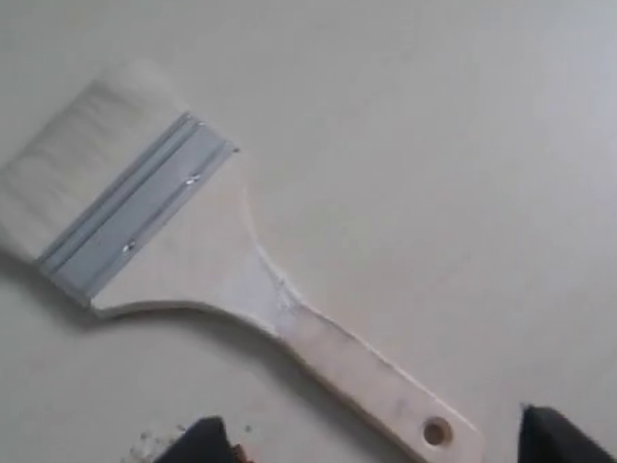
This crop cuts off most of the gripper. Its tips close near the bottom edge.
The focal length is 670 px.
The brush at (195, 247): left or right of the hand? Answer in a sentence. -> From the hand's current position, the brush at (195, 247) is to the left.
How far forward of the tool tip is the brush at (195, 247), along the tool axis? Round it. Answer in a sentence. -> The along-axis distance from the fingertips to the brush at (195, 247) works out to 17 cm.
